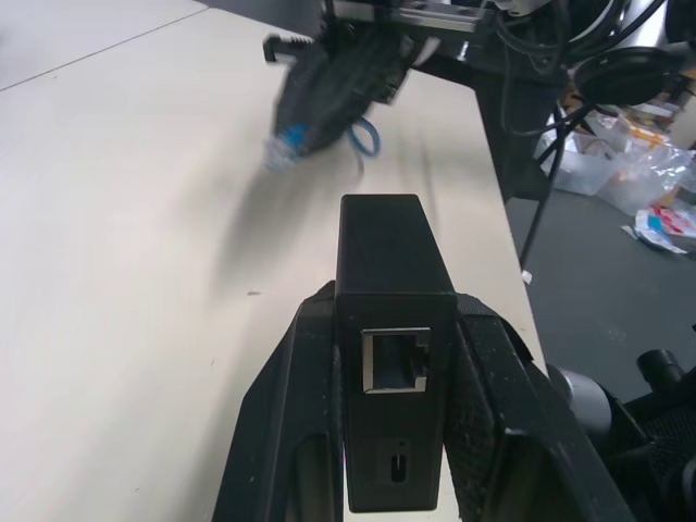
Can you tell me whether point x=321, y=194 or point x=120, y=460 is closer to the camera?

point x=120, y=460

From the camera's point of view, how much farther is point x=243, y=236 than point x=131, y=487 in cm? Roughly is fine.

10

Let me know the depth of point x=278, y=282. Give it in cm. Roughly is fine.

23

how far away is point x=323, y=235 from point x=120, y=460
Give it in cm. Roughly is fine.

16

